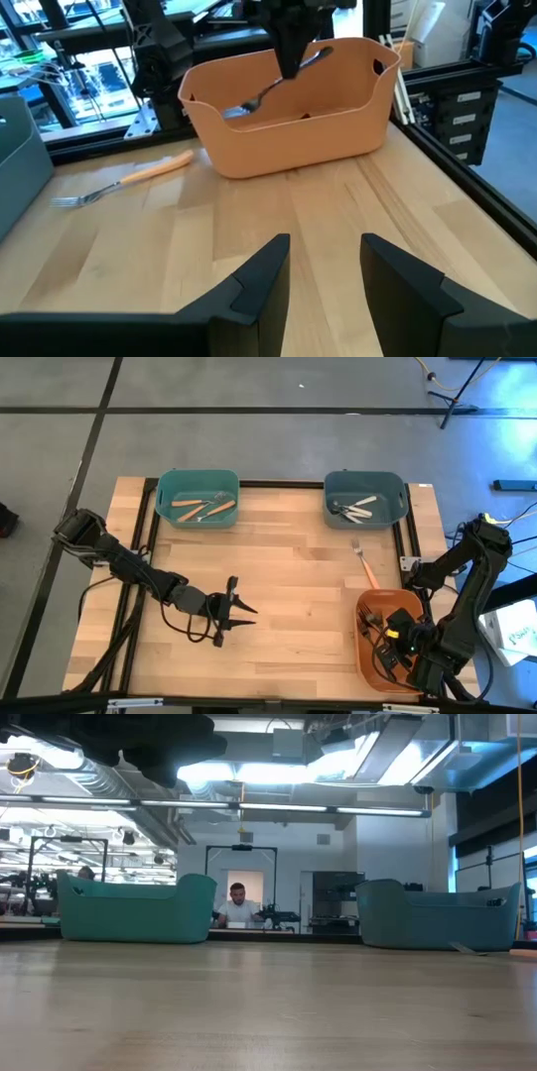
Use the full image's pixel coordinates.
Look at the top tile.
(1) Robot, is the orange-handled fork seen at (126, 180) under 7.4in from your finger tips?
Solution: no
